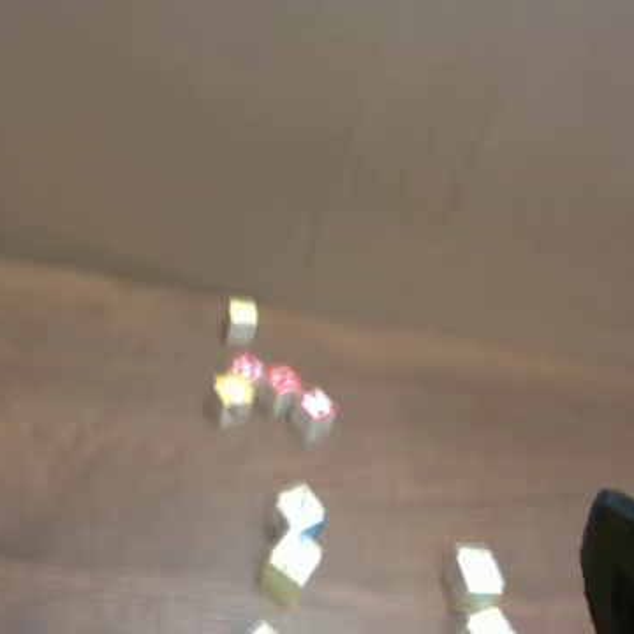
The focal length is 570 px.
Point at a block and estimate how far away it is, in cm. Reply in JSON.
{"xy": [291, 566], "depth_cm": 40.4}
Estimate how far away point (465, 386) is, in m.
0.687
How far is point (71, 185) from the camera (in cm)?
63.7
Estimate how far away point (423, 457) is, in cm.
57.2
